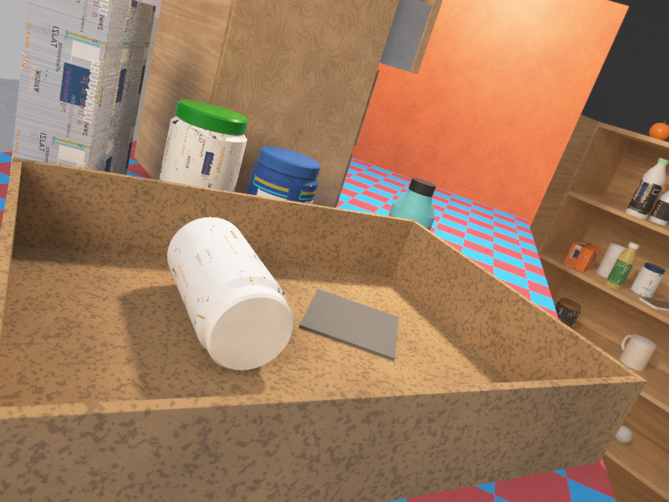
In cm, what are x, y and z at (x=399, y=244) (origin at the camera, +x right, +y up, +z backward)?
(7.5, 0.7, -61.5)

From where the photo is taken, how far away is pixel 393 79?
4.275 ft

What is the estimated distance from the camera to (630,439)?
181.3 cm

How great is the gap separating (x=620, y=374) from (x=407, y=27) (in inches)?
19.11

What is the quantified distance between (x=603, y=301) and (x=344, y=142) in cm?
174.4

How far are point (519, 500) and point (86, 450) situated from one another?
26.3 cm

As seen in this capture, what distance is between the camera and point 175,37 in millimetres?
667

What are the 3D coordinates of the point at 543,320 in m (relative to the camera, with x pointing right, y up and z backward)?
(0.176, -0.059, -0.449)

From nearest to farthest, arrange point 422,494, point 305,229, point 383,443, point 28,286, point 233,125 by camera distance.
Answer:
point 383,443 → point 422,494 → point 28,286 → point 233,125 → point 305,229

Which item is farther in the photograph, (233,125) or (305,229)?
(305,229)

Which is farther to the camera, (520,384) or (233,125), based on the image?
(233,125)

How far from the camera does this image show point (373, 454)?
27.6 centimetres

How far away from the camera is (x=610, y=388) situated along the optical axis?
35.9cm

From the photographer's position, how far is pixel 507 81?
123.4 centimetres

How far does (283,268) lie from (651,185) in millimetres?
1552

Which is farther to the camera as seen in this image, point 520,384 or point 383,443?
point 520,384

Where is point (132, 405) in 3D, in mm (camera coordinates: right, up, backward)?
(-77, -59, -203)

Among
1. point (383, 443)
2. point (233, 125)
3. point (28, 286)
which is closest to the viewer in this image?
point (383, 443)

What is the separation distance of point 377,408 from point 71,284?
26.9 cm

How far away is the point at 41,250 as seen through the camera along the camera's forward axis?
44.0cm

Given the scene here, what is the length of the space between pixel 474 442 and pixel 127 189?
338mm

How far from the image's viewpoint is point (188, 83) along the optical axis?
62.5 cm

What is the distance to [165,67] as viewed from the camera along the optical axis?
2.273ft
